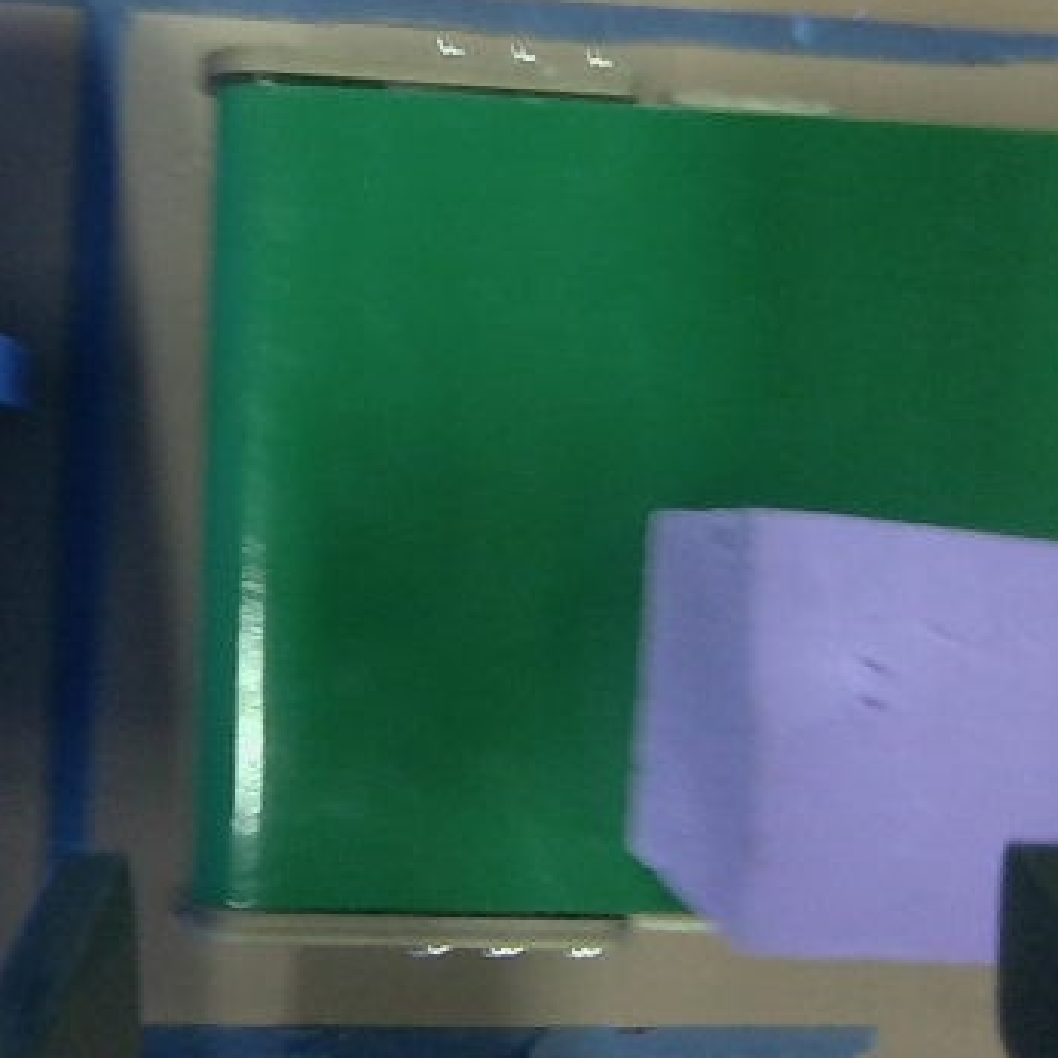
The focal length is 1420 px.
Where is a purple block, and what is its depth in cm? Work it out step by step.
Position in the image: (799, 756)
Opposite edges: (869, 958), (899, 525)
Size in pixels = √((899 − 869)² + (958 − 525)²) = 434 px
Actual size ≈ 7.5 cm
Distance = focal length × actual size / size in pixels = 1420 × 7.5 / 434 = 24.5 cm
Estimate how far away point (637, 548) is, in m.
0.28
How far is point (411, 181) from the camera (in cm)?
28.1
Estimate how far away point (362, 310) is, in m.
0.28
